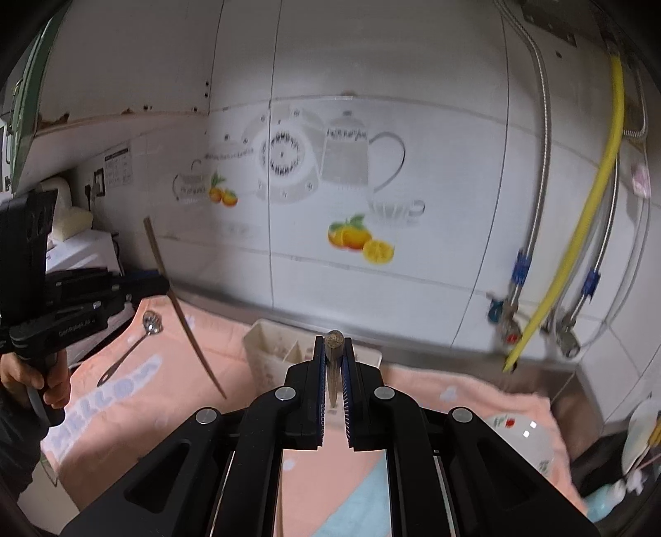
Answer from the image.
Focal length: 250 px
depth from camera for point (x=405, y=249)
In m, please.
Approx. 0.346 m.
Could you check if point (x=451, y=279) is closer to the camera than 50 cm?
Yes.
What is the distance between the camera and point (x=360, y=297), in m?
Approx. 0.403 m.
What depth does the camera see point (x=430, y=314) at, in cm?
Approx. 37.9 cm.
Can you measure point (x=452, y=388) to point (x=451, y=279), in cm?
Approx. 20.1 cm.
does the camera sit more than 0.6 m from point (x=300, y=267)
No.
